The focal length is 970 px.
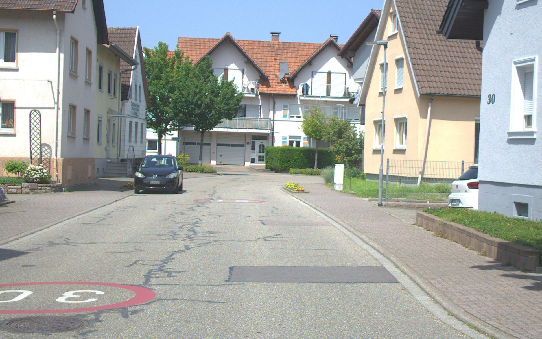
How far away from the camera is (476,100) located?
41861 mm

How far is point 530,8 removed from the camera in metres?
19.4

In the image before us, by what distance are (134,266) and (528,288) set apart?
5247mm

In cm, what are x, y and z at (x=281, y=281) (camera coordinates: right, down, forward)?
(14, 139, 1170)

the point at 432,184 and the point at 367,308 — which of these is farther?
the point at 432,184

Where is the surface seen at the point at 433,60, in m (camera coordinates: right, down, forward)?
(7.17, -4.59, 42.20)

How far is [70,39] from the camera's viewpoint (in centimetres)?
3402

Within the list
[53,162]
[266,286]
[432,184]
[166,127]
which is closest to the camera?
[266,286]

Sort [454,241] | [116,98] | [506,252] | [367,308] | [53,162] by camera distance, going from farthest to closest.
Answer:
[116,98]
[53,162]
[454,241]
[506,252]
[367,308]

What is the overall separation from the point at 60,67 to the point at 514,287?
25.4 m

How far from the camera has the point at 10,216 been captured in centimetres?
2120

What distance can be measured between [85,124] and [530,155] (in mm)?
21777

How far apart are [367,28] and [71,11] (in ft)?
90.2

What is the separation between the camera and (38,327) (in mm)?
8633

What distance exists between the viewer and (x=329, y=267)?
516 inches

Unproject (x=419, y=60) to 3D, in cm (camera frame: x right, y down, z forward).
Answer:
(654, -455, 4201)

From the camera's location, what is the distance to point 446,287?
11.0m

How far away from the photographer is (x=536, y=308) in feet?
31.7

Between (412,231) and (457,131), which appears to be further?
(457,131)

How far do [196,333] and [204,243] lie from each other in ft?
26.3

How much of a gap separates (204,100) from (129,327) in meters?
55.4

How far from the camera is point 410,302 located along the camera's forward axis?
1020 centimetres

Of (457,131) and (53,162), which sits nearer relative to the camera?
(53,162)
